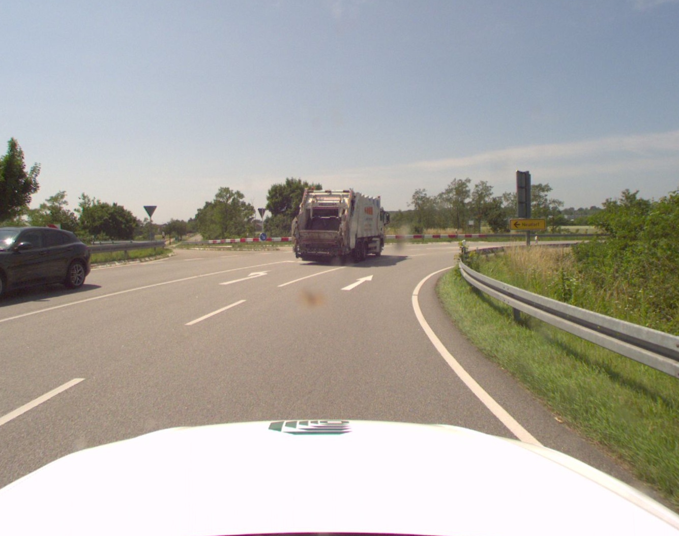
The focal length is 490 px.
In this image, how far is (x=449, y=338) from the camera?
24.4 ft

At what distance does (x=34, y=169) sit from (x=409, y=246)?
28324 mm

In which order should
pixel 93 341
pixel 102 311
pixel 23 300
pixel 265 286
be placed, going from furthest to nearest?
pixel 265 286 > pixel 23 300 > pixel 102 311 > pixel 93 341

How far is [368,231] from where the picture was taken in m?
26.4

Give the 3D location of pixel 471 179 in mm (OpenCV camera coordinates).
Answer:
(15973, -10982, 61858)

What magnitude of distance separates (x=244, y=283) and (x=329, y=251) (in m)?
8.32

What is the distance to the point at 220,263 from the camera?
2214 centimetres

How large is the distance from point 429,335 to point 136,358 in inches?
163

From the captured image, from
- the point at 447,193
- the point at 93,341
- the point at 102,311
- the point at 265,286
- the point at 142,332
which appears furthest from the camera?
the point at 447,193

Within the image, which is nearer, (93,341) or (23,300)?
(93,341)

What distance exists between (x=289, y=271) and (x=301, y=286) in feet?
16.2

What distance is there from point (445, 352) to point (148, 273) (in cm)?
1354

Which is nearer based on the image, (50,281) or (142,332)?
(142,332)

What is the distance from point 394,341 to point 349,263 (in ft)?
53.2

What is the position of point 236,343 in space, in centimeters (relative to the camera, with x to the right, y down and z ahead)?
(-146, 103, 685)

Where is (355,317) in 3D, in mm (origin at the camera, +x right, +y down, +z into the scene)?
(249, 871, 9103)

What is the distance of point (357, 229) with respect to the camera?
24415 mm

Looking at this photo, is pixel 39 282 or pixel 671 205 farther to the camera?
pixel 671 205

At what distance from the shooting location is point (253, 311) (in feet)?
31.5

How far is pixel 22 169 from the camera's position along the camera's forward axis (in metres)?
25.9

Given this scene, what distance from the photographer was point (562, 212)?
64973 millimetres

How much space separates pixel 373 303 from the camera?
10991 mm

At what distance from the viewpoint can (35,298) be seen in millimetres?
10782
